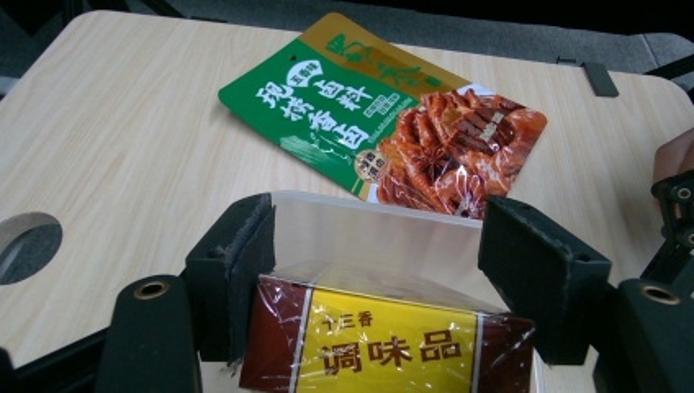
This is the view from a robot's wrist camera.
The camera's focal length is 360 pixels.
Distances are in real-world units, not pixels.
The direct distance between pixel column 105, row 287 and pixel column 364, row 146 works out to 19.3 centimeters.
The direct distance between pixel column 123, row 320 and pixel column 316, row 135 works out to 22.5 centimeters.
The direct distance between pixel column 117, row 31 and pixel column 359, row 231 works out to 33.4 centimeters.
Measured from the camera, pixel column 364, row 146 is 26.8 centimeters away.
The scene depth at pixel column 105, row 287 is 21.4 centimeters.
Relative to the camera, pixel column 316, row 135 sits at a depth of 27.3 centimeters.
The depth of pixel column 313, row 144 is 26.9 centimeters.
The depth of pixel column 117, row 31 is 33.7 centimeters.
